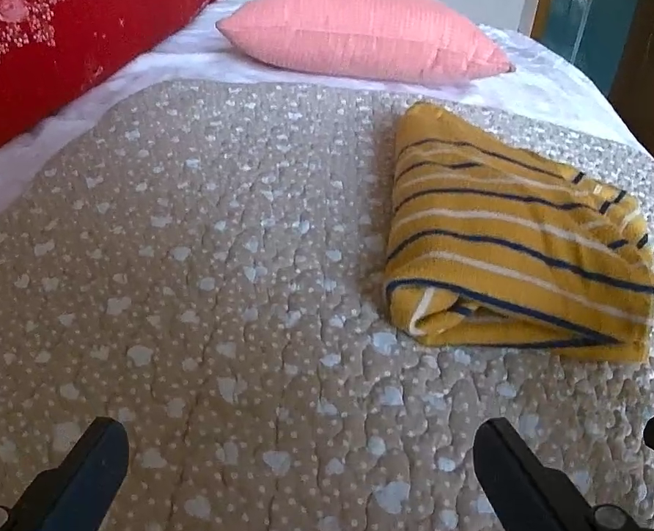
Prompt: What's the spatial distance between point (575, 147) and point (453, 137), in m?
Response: 0.325 meters

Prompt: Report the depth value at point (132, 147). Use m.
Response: 0.424 meters

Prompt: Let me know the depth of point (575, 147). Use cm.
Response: 57.0 centimeters

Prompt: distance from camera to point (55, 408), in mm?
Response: 202 millimeters

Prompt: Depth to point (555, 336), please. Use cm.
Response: 26.3 centimeters

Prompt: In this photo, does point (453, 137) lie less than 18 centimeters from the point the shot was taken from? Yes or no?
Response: no

